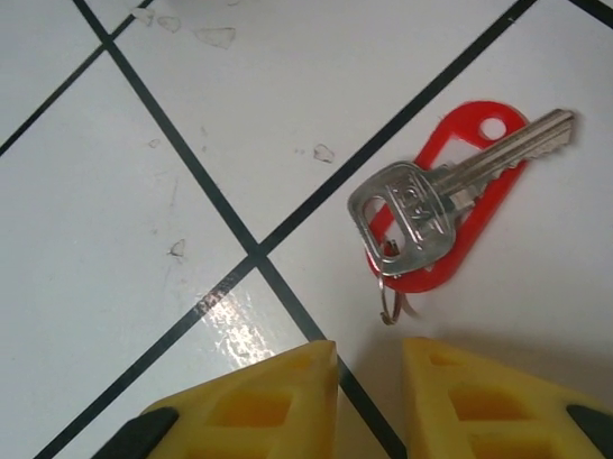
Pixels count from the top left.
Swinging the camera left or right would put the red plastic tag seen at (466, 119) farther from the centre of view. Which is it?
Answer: left
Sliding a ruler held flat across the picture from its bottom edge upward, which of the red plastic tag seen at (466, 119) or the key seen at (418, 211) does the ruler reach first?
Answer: the key
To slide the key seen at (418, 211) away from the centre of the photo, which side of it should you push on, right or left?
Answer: left
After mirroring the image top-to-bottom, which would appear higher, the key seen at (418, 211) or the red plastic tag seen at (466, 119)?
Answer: the key
